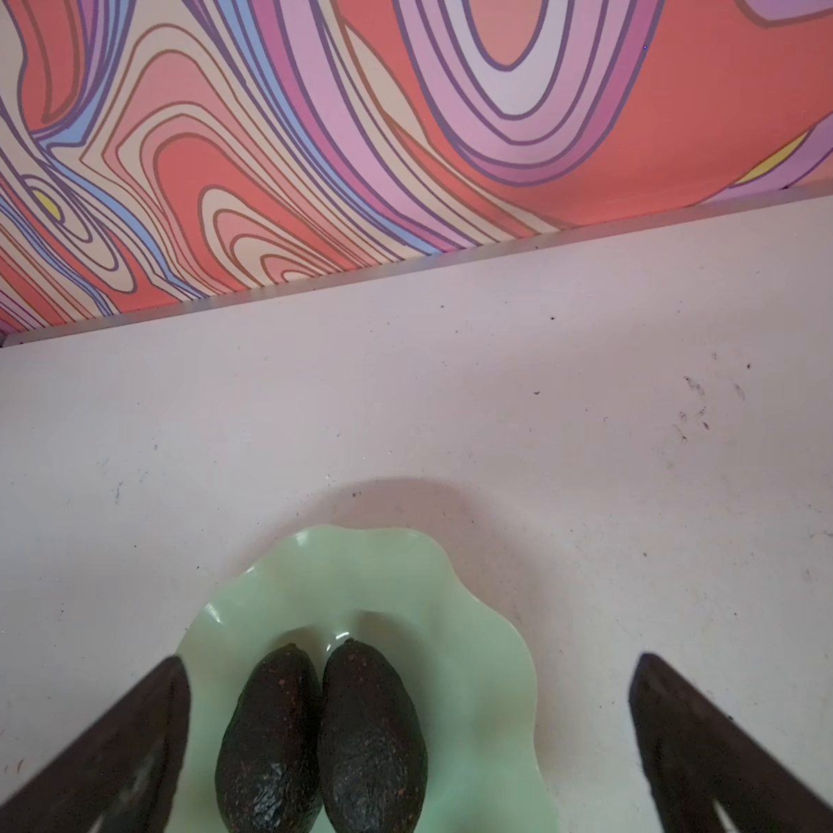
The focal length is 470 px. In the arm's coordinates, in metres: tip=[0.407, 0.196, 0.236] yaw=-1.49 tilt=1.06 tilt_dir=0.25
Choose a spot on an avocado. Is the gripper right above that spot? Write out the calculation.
Avocado: pixel (371, 741)
Spot straight below the gripper: (501, 711)
Gap right in the image: about -0.066 m
Gap up in the image: about -0.012 m
Image right, in the arm's axes = (cos(yaw), sin(yaw)) = (cos(-1.49), sin(-1.49)) = (0.081, -0.997)
Image up, in the arm's axes = (-sin(yaw), cos(yaw)) = (0.997, 0.081)
Move = gap right * image right + gap up * image up = -0.066 * (0.081, -0.997) + (-0.012) * (0.997, 0.081) = (-0.017, 0.065) m
New position = tip + move = (0.407, 0.196) + (-0.017, 0.065) = (0.390, 0.261) m
Length of the move = sqrt((-0.017)^2 + 0.065^2) = 0.067 m
Lined up (within 0.02 m)? 0.067 >= 0.02, so no
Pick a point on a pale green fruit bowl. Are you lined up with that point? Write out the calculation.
Pale green fruit bowl: pixel (371, 585)
Spot straight below the gripper: (501, 711)
Gap right in the image: about -0.074 m
Gap up in the image: about 0.065 m
Image right, in the arm's axes = (cos(yaw), sin(yaw)) = (cos(-1.49), sin(-1.49)) = (0.081, -0.997)
Image up, in the arm's axes = (-sin(yaw), cos(yaw)) = (0.997, 0.081)
Move = gap right * image right + gap up * image up = -0.074 * (0.081, -0.997) + 0.065 * (0.997, 0.081) = (0.059, 0.079) m
New position = tip + move = (0.407, 0.196) + (0.059, 0.079) = (0.466, 0.275) m
Length of the move = sqrt(0.059^2 + 0.079^2) = 0.099 m
Lined up (within 0.02 m)? 0.099 >= 0.02, so no
